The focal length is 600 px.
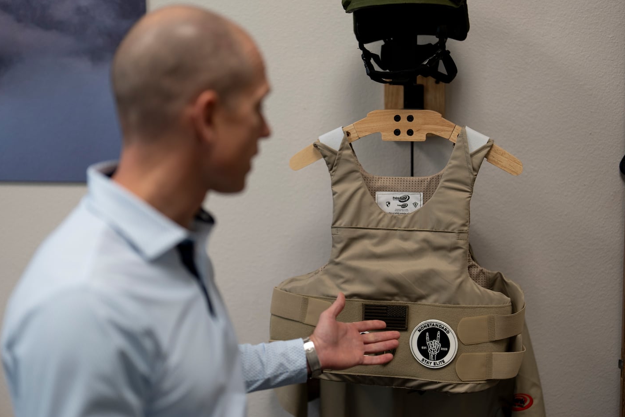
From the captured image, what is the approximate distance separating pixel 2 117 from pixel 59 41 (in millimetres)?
290

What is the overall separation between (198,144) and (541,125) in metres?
1.11

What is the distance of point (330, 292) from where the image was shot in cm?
136

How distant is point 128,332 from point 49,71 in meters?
1.34

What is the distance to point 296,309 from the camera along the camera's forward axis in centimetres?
136

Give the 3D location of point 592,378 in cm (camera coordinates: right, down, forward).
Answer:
(74, 45, 158)

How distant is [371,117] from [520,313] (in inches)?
21.7

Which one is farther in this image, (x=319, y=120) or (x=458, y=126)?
(x=319, y=120)

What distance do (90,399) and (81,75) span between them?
4.37ft

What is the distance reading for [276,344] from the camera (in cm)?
110

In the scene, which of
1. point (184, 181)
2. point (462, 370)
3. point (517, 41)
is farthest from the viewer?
point (517, 41)

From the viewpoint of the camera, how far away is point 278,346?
1086 millimetres

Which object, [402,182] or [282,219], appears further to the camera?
[282,219]

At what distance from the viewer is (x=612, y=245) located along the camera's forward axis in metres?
1.54

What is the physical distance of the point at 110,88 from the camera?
1691 millimetres

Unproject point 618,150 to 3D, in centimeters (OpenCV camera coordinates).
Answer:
(78, -15, 152)

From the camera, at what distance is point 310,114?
5.35ft

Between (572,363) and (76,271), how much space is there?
1383 mm

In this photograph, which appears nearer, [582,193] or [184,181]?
[184,181]

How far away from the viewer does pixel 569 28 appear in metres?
1.50

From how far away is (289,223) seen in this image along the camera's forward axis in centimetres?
167

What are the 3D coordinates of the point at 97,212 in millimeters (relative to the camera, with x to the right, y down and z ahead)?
(-250, 5, 700)

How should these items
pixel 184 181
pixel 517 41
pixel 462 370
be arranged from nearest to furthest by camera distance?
pixel 184 181
pixel 462 370
pixel 517 41
